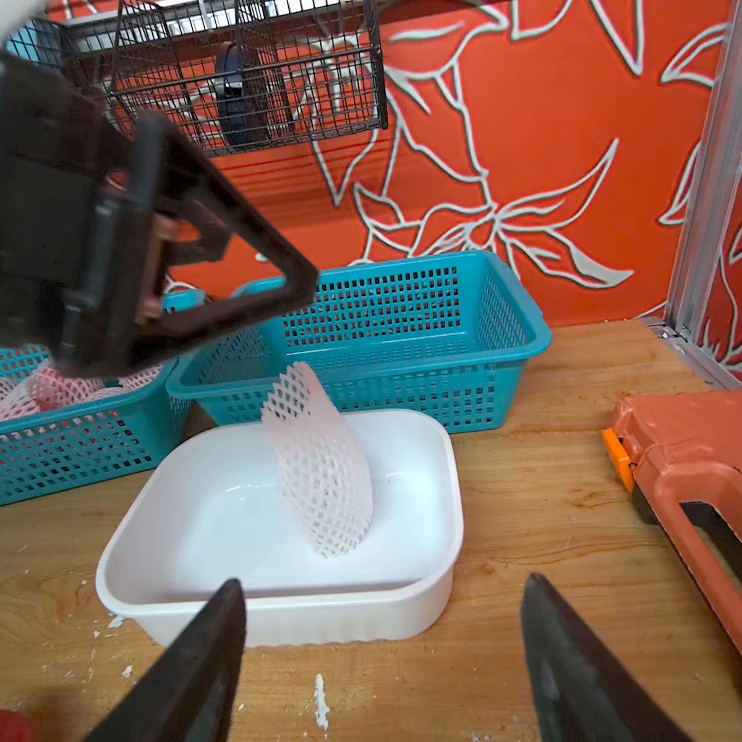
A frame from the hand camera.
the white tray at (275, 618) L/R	left
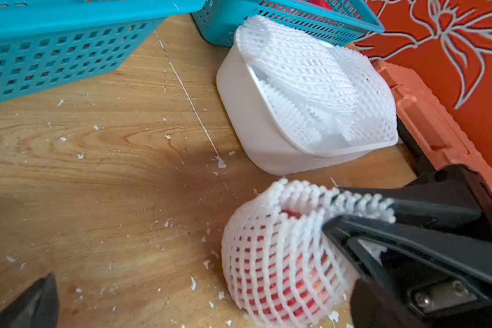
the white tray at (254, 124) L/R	right
